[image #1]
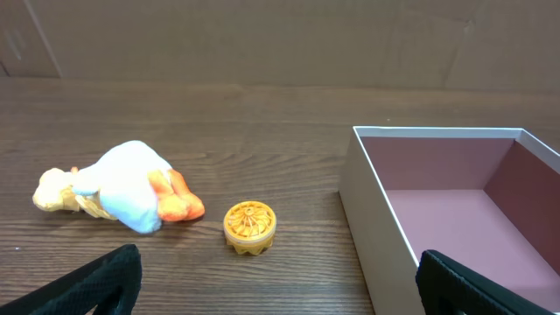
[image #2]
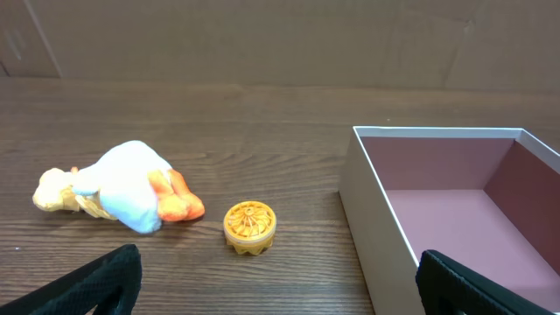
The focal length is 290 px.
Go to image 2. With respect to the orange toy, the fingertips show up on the right side of the frame.
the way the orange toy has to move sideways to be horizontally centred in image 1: right.
